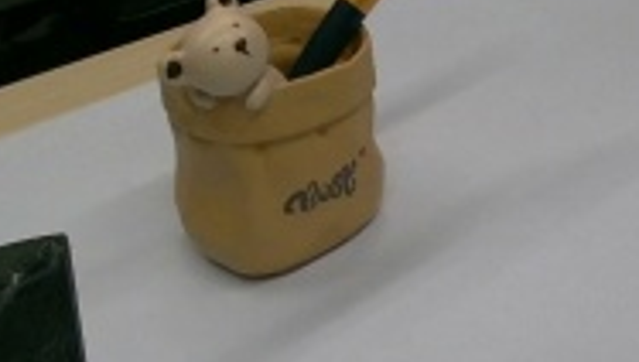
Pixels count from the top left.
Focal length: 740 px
Seen from the camera, the pot at <278, 158> lies at a depth of 263 mm.
Seen from the camera, the bear at <216, 52> lies at a depth of 234 mm.
The spot at pixel <39, 336> lies at roughly 82 mm from the camera.
Looking through the camera, the spot at pixel <175, 216> is about 329 mm away.
